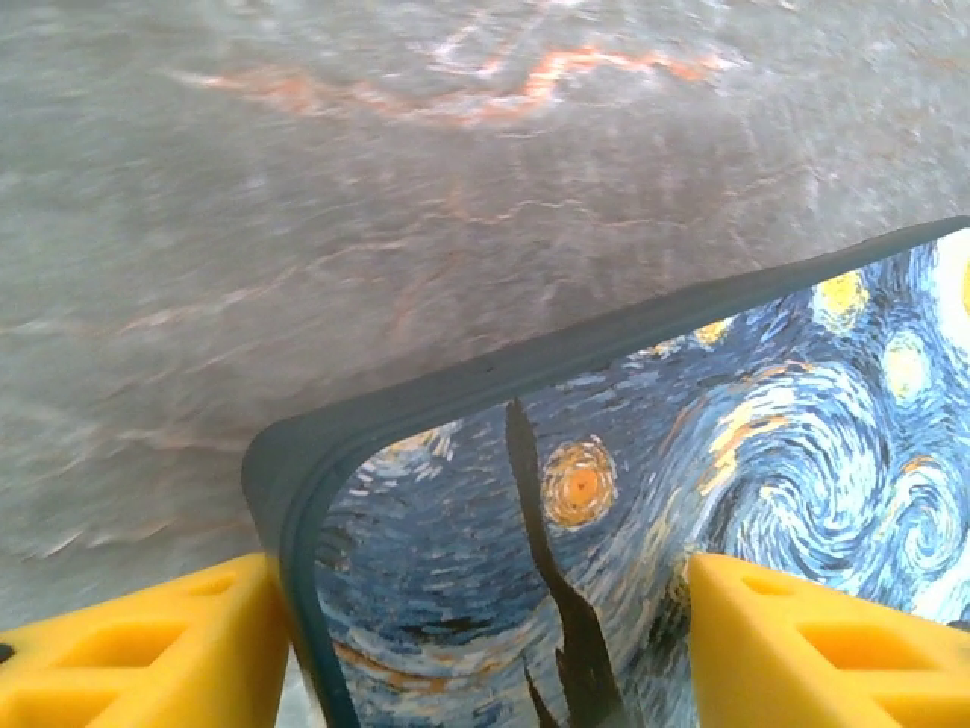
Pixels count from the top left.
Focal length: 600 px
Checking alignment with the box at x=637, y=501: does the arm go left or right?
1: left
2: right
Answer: 2
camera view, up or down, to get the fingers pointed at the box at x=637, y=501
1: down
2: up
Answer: 2
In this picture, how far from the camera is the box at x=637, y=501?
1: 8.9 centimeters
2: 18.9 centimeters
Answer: 1
